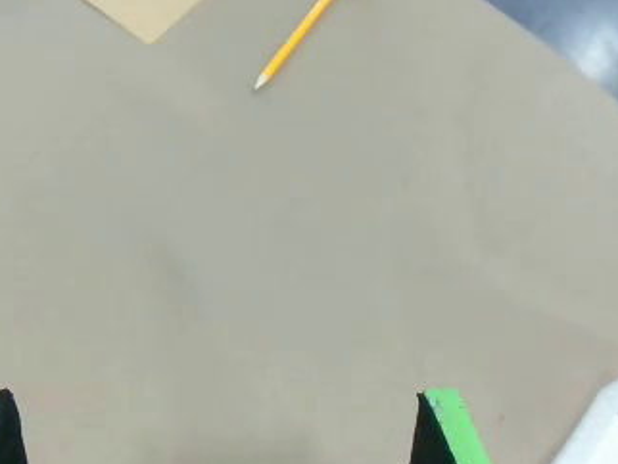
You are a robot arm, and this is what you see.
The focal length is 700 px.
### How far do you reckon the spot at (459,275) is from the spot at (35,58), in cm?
They're about 39.4cm apart.

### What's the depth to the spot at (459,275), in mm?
524mm, roughly.

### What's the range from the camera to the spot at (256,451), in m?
It's about 0.464m away.

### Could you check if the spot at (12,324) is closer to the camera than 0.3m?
no

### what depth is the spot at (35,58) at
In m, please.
The depth is 0.554m.

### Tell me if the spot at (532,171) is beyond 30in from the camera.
no

